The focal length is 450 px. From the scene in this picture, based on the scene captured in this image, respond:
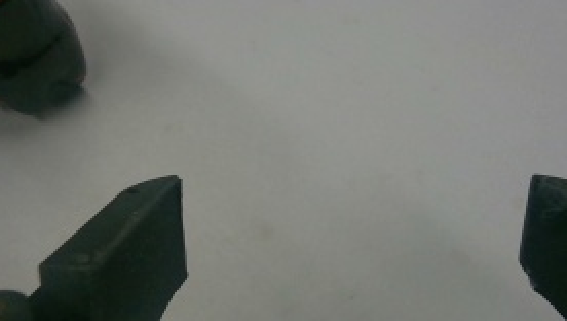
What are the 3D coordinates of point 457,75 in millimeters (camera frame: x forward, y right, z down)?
(253, 100, -49)

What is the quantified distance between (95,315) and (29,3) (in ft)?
0.60

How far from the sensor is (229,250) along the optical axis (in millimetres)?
202

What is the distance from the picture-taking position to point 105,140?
243mm

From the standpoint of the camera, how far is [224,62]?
271mm

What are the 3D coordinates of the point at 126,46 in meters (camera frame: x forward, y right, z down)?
(0.286, -0.097, -0.071)

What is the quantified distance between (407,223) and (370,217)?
1.7 cm

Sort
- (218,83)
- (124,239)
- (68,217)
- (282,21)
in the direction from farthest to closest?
(282,21), (218,83), (68,217), (124,239)

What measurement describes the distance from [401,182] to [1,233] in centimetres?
19.1

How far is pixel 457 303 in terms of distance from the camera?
0.18 metres

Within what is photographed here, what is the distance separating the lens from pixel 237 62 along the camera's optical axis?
0.27 m

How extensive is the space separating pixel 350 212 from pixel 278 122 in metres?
0.07

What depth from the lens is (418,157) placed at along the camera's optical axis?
0.22 m

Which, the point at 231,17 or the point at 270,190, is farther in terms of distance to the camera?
the point at 231,17

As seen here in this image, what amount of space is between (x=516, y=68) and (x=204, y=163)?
18.5cm

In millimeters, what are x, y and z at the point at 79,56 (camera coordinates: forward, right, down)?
(241, -106, -54)

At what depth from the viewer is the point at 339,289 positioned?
7.37 inches

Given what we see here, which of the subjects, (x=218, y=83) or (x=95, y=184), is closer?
(x=95, y=184)

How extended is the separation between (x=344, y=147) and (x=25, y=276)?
15.8cm

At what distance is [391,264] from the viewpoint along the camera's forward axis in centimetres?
19.2

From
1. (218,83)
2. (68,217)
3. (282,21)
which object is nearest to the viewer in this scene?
(68,217)

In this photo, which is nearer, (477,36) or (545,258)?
(545,258)

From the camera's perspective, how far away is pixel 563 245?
80 millimetres
